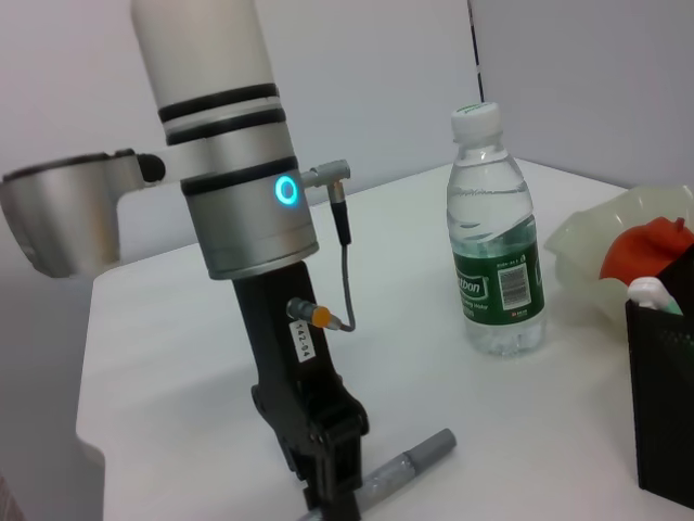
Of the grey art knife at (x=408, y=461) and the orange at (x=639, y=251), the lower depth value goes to the grey art knife.
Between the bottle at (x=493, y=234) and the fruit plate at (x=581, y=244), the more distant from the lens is the fruit plate.
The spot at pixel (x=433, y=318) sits 565 millimetres from the camera.
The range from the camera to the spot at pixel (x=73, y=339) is 927 millimetres.
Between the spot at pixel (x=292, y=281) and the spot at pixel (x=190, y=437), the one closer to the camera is the spot at pixel (x=292, y=281).
